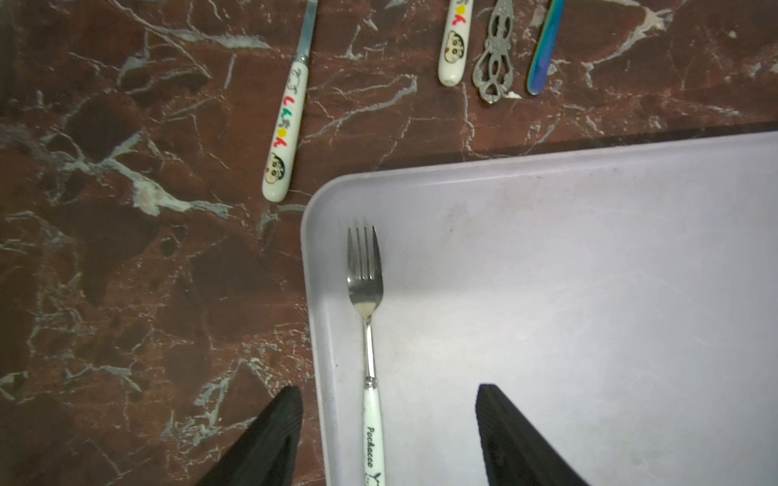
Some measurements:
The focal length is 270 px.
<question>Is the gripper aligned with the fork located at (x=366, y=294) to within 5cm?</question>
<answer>Yes</answer>
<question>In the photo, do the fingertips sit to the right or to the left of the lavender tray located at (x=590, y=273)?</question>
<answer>Left</answer>
